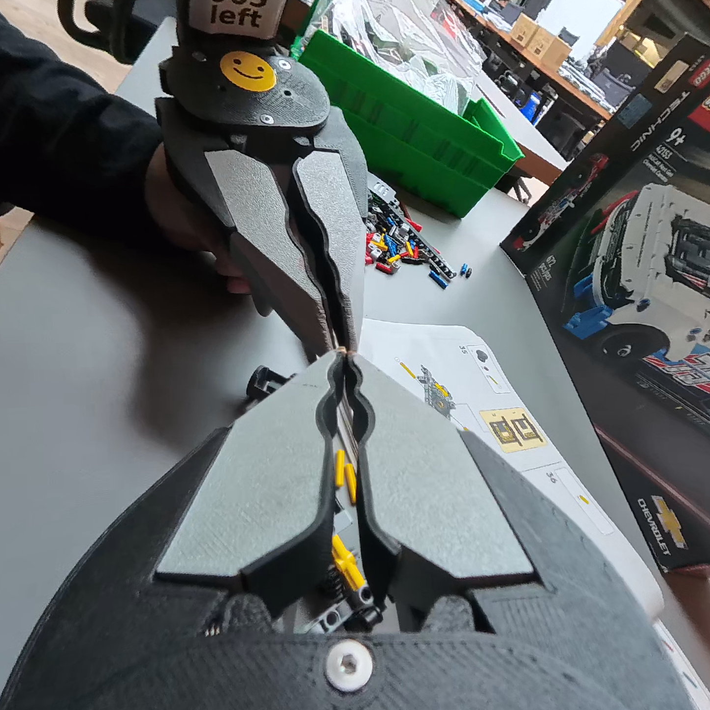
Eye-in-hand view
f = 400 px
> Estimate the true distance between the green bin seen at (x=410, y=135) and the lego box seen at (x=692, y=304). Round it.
35 centimetres
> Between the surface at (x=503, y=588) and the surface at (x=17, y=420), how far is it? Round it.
20 centimetres
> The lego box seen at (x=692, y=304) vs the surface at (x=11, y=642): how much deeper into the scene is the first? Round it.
24 centimetres
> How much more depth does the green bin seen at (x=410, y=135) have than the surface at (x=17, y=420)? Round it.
34 centimetres
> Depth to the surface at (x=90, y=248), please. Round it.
25 centimetres
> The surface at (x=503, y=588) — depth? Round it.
6 centimetres
